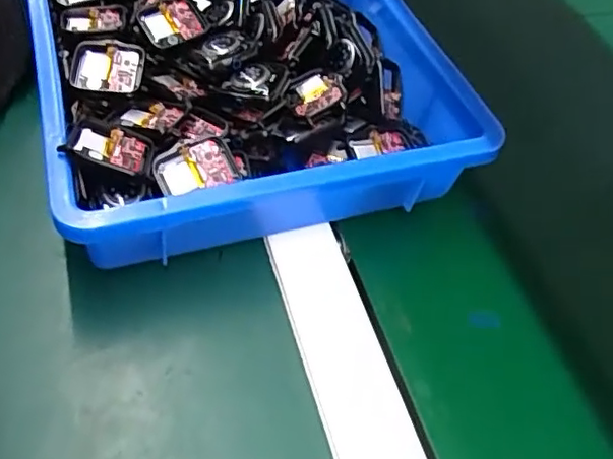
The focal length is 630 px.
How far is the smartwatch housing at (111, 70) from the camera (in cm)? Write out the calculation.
Endpoints: (70, 67), (143, 67)
Real size ≈ 4.5 cm
Size in pixels = 143 - 70 = 73 px
Depth = focal length × real size / size in pixels = 630 × 4.5 / 73 = 38.8 cm
